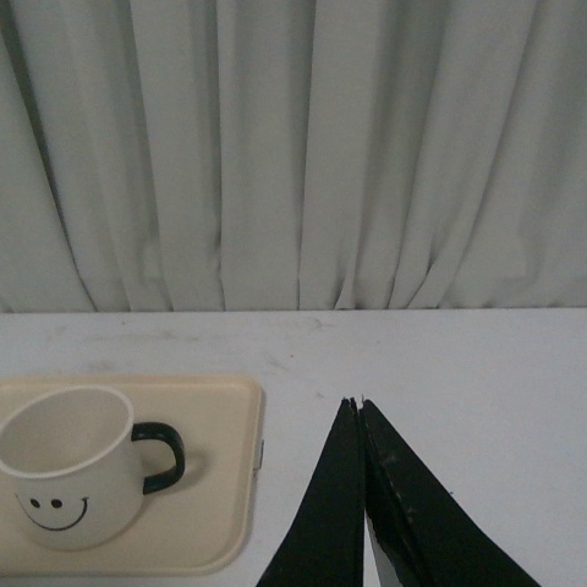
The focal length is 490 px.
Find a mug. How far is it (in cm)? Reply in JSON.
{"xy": [67, 500], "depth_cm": 32.7}
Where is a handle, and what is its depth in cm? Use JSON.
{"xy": [146, 431], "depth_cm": 36.2}
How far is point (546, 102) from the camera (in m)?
0.508
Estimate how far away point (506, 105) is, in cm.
49.3
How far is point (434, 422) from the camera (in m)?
0.487
